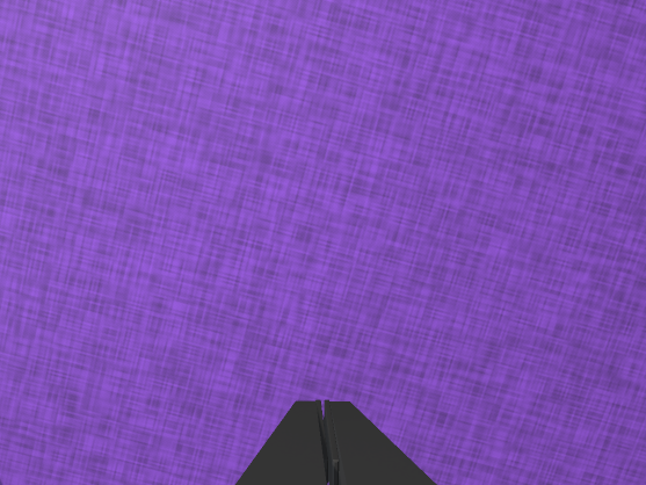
- Vertically, in the gripper's view, how far is point column 20, row 84 from the jaws' center line? Tell me briefly.
- That's 10 cm up, gripper frame.
- How much more forward travel do the fingers need to be level with point column 111, row 393? Tell me briefly.
- About 2 cm.
- gripper to point column 20, row 84: go left or go right? Tell me briefly.
- Should be left.
- By how much, and which way, is point column 111, row 393 off to the side of the gripper? Tell me briefly.
- Best guess: 7 cm to the left.
- how far forward must the claw go to be level with point column 20, row 84
Tell me briefly.
- That'd be 2 cm.
